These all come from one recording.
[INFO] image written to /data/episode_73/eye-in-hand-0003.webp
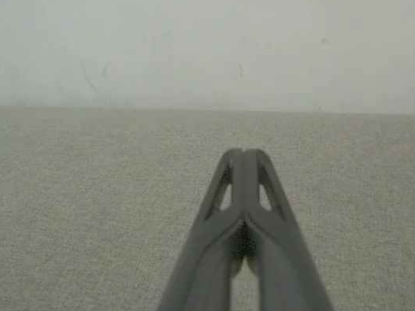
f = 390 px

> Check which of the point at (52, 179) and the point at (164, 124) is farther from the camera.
The point at (164, 124).
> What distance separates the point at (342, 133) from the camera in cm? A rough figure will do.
39 centimetres.
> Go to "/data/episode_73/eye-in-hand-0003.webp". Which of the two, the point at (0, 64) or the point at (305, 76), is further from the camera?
The point at (0, 64).
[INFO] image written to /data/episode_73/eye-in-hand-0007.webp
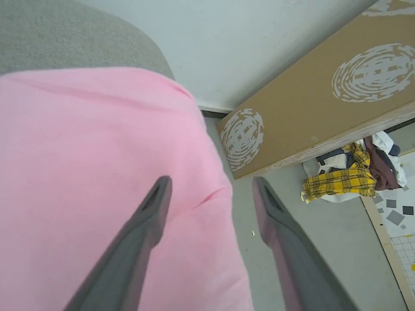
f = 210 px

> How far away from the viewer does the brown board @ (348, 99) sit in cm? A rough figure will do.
51 centimetres.
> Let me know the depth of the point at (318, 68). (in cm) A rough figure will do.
56 centimetres.
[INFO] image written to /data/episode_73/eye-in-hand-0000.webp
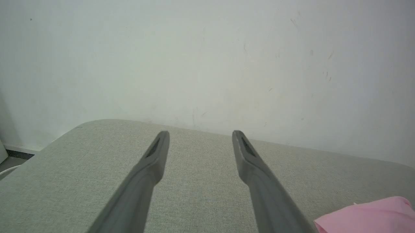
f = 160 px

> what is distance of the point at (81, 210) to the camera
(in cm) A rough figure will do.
20 centimetres.
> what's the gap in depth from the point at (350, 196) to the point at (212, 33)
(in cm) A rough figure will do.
17 centimetres.
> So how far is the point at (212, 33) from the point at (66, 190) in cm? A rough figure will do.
47 centimetres.
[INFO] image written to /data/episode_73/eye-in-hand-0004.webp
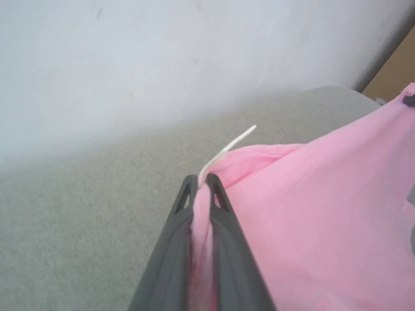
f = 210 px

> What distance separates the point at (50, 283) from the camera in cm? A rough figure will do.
17 centimetres.
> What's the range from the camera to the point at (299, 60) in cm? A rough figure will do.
58 centimetres.
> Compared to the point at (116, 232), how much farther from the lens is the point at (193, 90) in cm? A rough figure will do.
24 centimetres.
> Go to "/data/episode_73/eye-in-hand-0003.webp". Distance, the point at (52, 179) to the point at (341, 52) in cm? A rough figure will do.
40 centimetres.
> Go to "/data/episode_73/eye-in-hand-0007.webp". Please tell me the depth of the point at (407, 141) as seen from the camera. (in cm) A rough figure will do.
129 centimetres.
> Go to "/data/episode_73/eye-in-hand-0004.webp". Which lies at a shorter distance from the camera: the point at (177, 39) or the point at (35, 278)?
The point at (35, 278).
